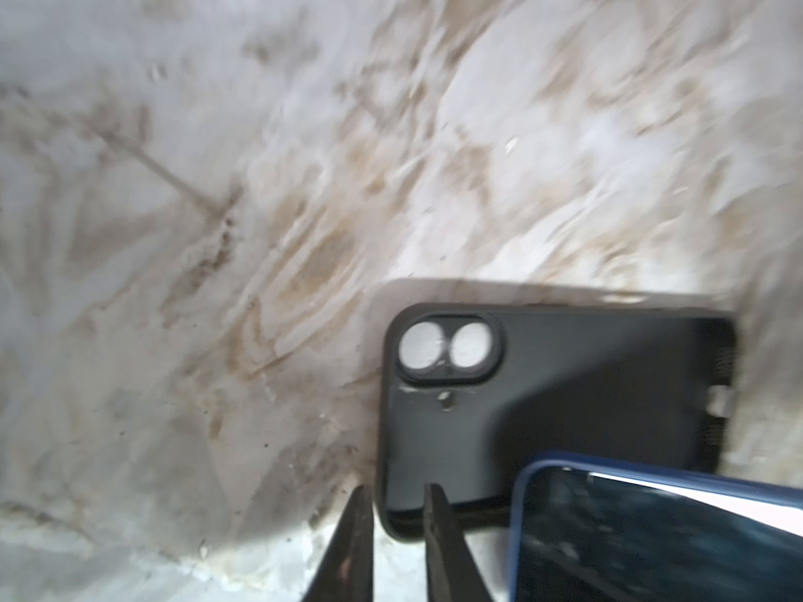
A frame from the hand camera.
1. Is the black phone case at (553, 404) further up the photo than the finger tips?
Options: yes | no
yes
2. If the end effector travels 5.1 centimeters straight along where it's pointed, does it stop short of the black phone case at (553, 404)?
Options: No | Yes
No
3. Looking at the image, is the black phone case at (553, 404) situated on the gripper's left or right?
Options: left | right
right
